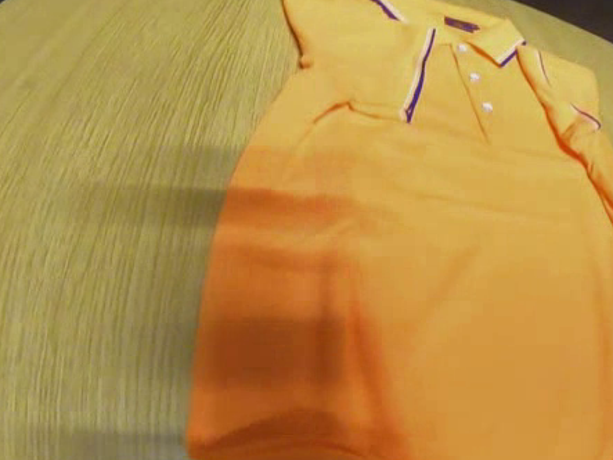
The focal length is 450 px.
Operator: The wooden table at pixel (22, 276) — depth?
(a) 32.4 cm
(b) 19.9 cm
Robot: (b)
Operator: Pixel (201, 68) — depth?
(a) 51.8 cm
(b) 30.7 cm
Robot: (b)
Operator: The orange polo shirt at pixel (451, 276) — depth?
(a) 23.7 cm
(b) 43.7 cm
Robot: (a)
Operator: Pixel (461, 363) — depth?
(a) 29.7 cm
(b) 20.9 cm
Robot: (b)
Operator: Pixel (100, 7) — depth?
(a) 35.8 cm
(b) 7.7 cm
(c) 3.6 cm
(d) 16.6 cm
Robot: (a)
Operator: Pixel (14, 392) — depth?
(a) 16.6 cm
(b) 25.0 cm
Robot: (a)
